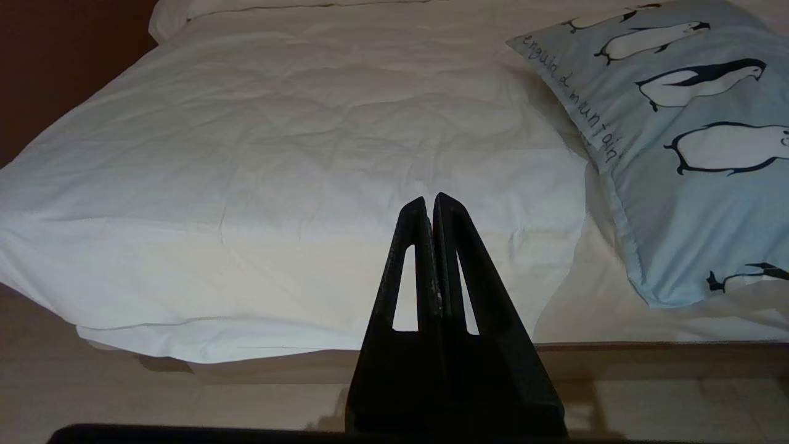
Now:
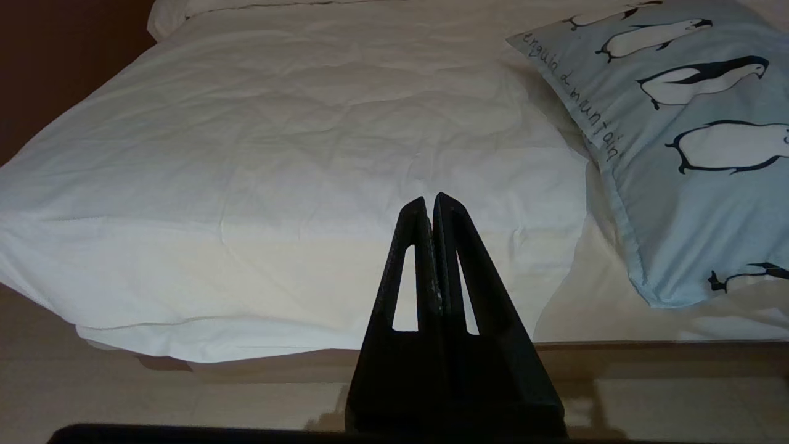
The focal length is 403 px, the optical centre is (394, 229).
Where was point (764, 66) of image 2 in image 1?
[761, 69]
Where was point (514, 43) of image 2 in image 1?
[514, 45]
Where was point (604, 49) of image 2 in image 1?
[603, 52]
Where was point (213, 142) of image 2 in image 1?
[214, 143]
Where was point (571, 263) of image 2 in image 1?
[570, 264]
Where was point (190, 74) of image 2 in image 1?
[191, 75]
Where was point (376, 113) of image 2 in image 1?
[377, 115]
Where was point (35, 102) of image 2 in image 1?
[36, 104]
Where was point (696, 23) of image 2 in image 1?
[694, 26]
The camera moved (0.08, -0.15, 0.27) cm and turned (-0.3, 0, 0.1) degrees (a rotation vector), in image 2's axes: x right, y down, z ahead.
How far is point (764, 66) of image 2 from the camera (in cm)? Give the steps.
Match in image 1: (761, 69)
Lens distortion: small
Corrected for the turn = (761, 69) rotated by (0.3, 0, -0.1) degrees = (761, 66)
Parallax in x = 761 − 764 = -3 px, too small to triangulate
Estimated depth ≈ 42.0 cm
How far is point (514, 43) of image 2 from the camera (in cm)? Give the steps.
Match in image 1: (514, 45)
Lens distortion: small
Corrected for the turn = (514, 45) rotated by (0.3, 0, -0.1) degrees = (514, 42)
Parallax in y = 42 − 43 = -1 px, too small to triangulate
Estimated depth ≈ 71.1 cm
